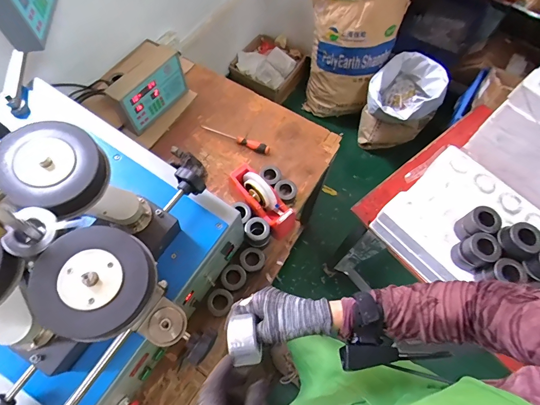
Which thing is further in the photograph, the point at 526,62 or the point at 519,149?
the point at 526,62

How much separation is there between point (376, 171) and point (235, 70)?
0.915 meters

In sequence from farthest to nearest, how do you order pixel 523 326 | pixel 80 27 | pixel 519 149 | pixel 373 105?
pixel 373 105
pixel 80 27
pixel 519 149
pixel 523 326

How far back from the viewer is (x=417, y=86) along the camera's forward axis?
1.545 m

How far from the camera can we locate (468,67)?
1557 mm

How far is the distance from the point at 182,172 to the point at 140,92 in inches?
15.77

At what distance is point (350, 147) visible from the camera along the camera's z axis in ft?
5.733

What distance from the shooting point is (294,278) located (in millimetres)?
1462

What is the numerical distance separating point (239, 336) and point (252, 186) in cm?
45.1

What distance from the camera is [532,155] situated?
2.501ft

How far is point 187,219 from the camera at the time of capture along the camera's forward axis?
67.2 centimetres

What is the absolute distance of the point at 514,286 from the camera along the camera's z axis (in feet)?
1.222

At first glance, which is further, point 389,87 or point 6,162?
point 389,87

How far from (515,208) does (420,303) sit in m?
0.529

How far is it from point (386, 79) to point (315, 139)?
0.847m

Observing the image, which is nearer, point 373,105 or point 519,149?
point 519,149

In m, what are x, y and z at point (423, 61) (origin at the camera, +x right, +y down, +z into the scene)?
(0.675, -0.618, 1.450)

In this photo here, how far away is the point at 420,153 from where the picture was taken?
0.946 meters

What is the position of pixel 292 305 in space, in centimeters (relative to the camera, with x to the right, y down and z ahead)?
(3.0, 13.7, 44.1)

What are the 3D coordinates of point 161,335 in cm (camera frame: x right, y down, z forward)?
(-16.3, 20.0, 49.3)

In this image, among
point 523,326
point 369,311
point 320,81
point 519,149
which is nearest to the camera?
point 523,326

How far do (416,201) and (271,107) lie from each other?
52.7cm

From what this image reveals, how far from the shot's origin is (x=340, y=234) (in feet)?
4.996
